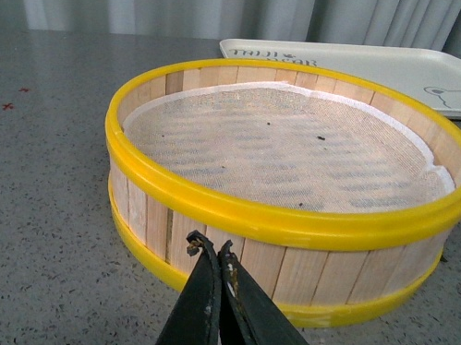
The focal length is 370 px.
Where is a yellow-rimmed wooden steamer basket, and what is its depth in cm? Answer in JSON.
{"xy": [336, 267], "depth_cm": 15.7}
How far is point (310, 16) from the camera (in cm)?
65.2
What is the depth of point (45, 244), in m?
0.215
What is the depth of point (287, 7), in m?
0.634
